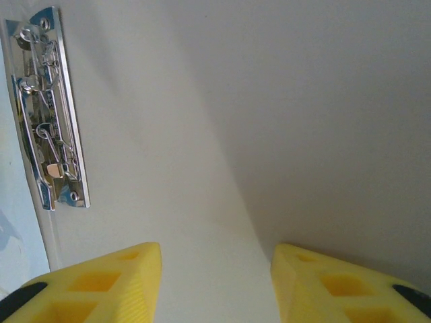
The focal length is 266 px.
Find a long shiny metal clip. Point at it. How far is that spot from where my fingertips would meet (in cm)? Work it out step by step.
Where the fingertips would meet: pixel (218, 256), depth ≈ 9.4 cm
Long shiny metal clip: pixel (49, 114), depth ≈ 14.1 cm
Ahead = object depth - fingertip depth = 14.1 - 9.4 = 4.7 cm
Right of the fingertips ≈ -9.0 cm
Down from the fingertips ≈ -5.9 cm
Total distance = √(ahead² + right² + down²) = √(4.7² + (-9.0)² + (-5.9)²) = 11.7 cm
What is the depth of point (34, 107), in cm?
14.5
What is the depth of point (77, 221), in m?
0.155
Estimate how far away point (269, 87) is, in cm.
8.2
